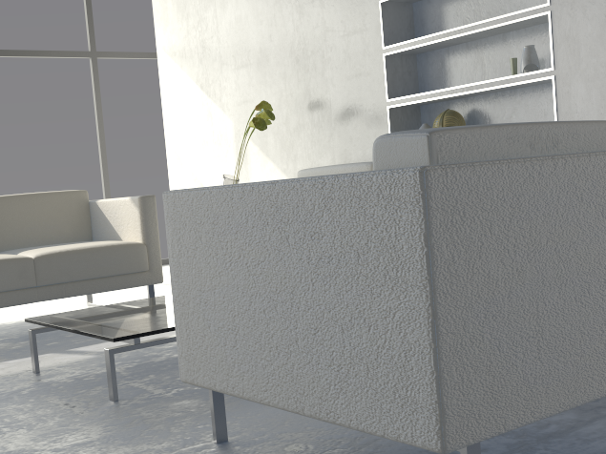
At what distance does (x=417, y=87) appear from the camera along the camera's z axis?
4271mm

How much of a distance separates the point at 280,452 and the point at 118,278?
232 centimetres

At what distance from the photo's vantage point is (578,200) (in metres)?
1.50

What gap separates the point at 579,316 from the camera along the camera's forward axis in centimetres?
150

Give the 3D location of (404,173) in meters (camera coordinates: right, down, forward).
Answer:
(0.15, -0.08, 1.30)

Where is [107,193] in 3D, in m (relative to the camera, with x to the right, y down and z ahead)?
(-1.57, -0.27, 6.70)

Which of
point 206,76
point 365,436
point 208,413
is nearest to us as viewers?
point 365,436

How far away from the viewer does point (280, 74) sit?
15.7 feet

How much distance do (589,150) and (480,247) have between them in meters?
0.43

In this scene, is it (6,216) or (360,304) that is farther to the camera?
(6,216)

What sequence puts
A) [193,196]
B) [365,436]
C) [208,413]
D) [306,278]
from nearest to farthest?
[306,278]
[193,196]
[365,436]
[208,413]

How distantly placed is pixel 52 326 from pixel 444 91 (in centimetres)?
207

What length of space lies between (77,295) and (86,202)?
81 centimetres

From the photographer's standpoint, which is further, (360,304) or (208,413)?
(208,413)

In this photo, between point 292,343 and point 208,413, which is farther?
point 208,413

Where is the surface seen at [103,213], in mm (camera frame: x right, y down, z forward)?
(-1054, -74, 4414)

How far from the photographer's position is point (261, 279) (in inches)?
63.5

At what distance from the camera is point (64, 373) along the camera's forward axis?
9.43 feet

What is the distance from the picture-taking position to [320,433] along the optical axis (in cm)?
197

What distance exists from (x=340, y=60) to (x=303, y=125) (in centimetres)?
45

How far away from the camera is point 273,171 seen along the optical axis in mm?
4931

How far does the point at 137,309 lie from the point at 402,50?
74.0 inches

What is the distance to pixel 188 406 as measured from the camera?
2299mm
